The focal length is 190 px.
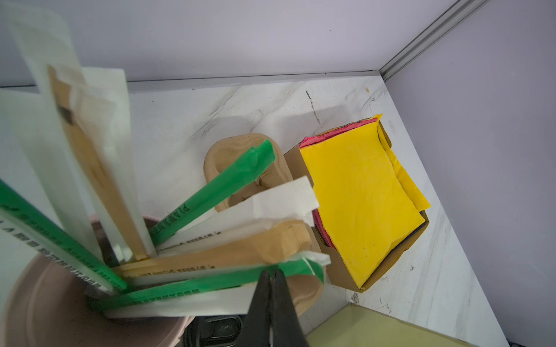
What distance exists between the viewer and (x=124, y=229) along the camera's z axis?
0.11 m

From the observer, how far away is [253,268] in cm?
9.2

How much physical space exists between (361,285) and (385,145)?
24.3 cm

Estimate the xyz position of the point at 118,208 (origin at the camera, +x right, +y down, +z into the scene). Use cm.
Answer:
(-7.9, 1.8, 10.0)

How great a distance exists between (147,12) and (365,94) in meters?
0.45

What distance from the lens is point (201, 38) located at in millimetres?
267

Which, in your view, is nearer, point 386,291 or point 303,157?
point 303,157

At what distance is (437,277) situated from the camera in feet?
1.33

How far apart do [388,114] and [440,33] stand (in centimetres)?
19.5

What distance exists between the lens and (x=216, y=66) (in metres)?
0.32

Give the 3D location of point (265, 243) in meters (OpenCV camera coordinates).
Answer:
(-0.003, 0.032, 0.091)

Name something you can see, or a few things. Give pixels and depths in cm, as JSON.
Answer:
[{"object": "green paper-wrapped straw", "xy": [193, 288], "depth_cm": 11.1}]

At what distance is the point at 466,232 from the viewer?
0.52 meters

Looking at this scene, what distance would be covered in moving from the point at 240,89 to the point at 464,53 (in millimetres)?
511

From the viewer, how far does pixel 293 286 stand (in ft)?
0.81

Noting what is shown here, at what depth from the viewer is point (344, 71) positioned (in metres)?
0.50

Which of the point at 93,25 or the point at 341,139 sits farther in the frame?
the point at 341,139

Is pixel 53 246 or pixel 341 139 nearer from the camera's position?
pixel 53 246
